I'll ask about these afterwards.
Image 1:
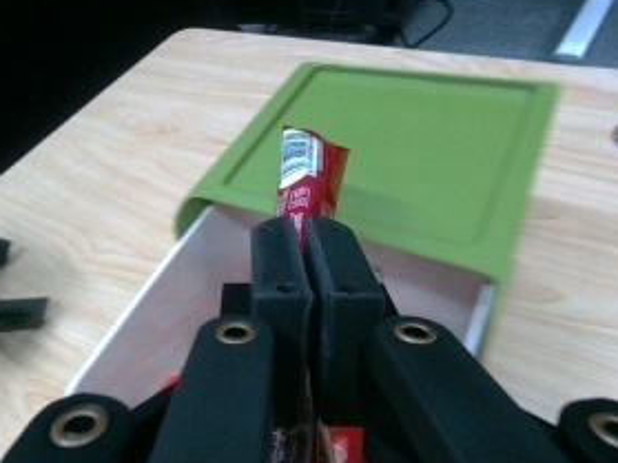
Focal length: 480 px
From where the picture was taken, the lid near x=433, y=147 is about 229 millimeters away.
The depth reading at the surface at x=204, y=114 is 506 millimeters.
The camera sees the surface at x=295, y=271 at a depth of 87 millimeters.
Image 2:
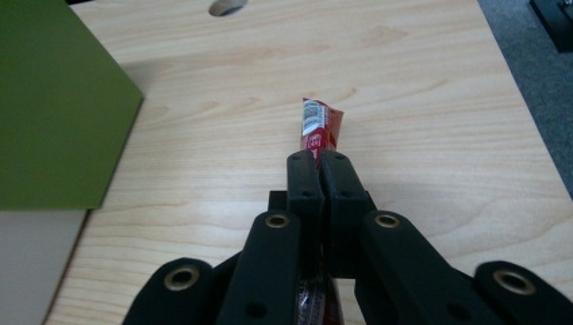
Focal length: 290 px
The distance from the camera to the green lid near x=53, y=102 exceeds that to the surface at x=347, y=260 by 109 millimeters.
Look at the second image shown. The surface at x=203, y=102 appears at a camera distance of 263 millimeters.
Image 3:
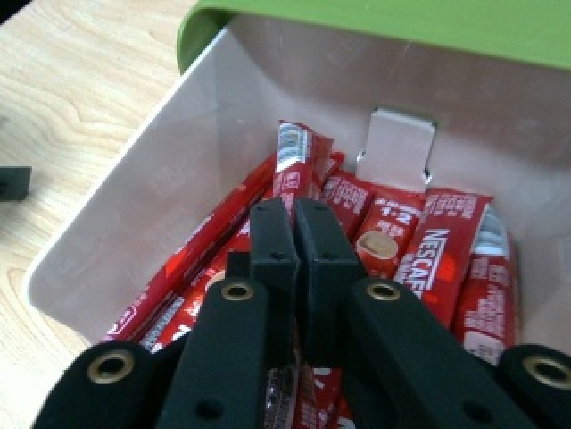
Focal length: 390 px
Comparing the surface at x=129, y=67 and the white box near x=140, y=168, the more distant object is the surface at x=129, y=67.
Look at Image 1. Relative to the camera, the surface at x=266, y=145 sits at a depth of 250 millimeters.
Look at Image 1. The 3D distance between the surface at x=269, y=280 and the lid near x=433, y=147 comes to 166 millimeters.
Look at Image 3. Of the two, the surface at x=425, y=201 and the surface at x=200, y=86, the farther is the surface at x=425, y=201.
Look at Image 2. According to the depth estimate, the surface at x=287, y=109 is 234 millimeters from the camera.
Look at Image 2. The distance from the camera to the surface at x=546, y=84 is 914 millimeters.
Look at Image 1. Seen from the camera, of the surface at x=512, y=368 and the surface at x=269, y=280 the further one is the surface at x=512, y=368.
